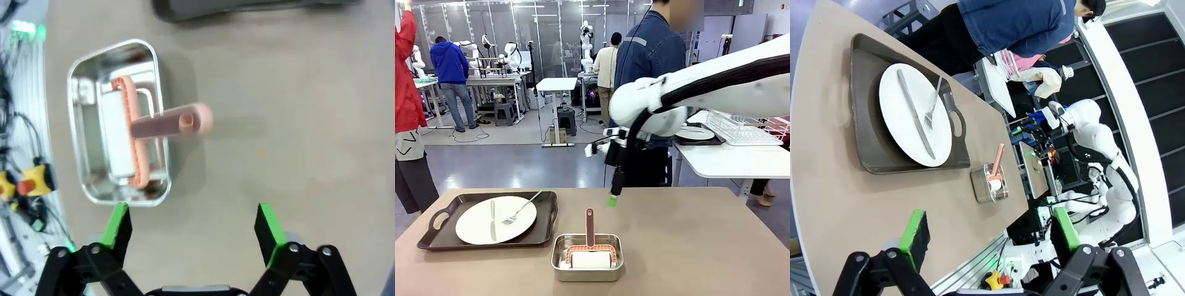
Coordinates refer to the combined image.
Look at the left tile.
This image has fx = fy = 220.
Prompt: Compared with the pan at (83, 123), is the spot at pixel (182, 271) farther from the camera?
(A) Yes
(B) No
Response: (A)

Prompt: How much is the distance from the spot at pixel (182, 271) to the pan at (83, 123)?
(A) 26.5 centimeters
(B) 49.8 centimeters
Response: (A)

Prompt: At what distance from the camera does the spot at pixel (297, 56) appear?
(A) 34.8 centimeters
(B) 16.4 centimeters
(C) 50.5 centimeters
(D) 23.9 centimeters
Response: (D)

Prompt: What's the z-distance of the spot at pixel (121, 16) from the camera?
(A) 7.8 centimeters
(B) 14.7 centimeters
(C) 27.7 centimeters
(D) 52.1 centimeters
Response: (C)

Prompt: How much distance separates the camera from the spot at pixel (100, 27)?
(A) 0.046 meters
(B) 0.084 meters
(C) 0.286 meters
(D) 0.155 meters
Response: (C)

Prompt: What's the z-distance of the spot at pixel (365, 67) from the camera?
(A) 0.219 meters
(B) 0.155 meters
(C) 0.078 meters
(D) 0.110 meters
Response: (A)

